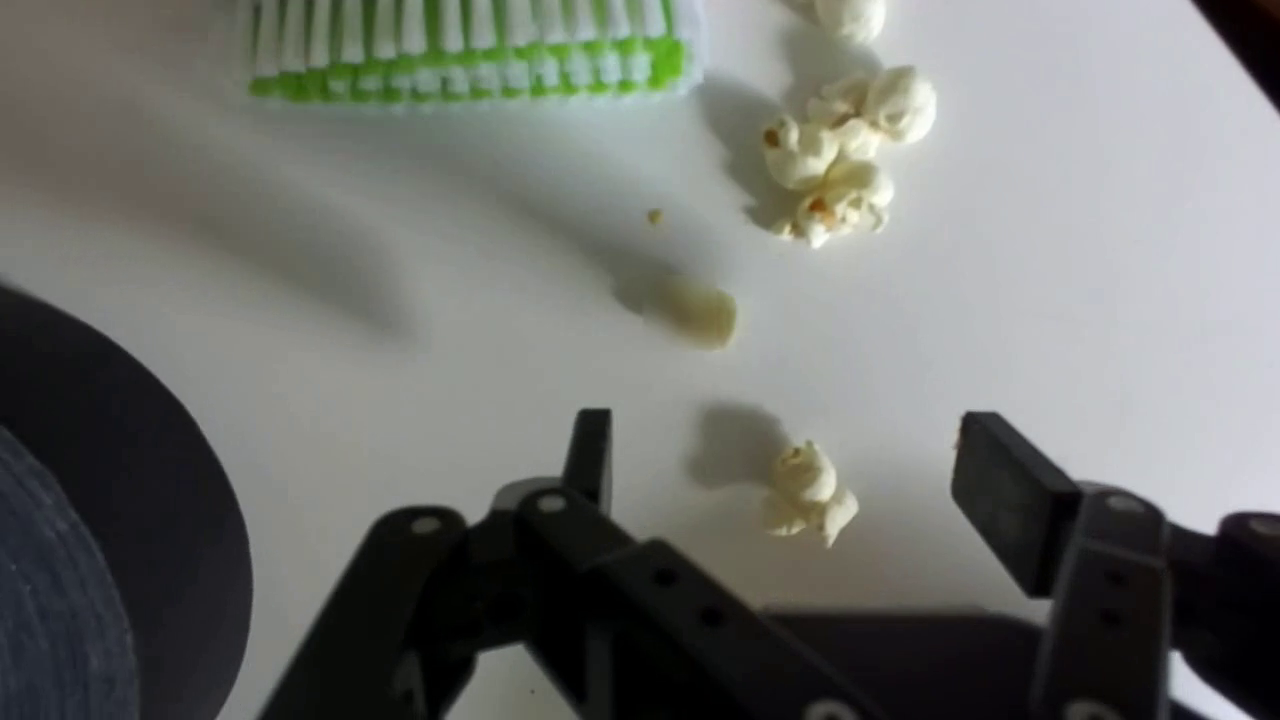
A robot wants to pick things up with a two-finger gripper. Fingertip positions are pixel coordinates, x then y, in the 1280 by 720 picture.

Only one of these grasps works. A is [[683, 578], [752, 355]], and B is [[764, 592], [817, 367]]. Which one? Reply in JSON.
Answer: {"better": "B", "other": "misses"}

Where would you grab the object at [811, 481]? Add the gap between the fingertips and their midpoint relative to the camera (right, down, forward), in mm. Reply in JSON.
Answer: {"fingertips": [[732, 545], [868, 441]], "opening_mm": 45, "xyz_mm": [41, 34, 192]}

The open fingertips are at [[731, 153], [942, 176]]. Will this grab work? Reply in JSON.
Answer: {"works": true}

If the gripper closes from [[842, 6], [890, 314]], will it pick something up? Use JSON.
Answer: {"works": false, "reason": "slips"}

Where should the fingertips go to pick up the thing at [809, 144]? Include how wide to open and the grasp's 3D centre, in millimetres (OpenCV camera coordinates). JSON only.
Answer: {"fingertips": [[729, 179], [961, 141]], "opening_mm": 57, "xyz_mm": [49, -49, 179]}

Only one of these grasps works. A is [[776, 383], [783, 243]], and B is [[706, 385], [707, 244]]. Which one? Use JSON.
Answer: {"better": "B", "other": "misses"}

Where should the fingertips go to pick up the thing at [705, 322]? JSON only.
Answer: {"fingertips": [[691, 189], [716, 433]]}

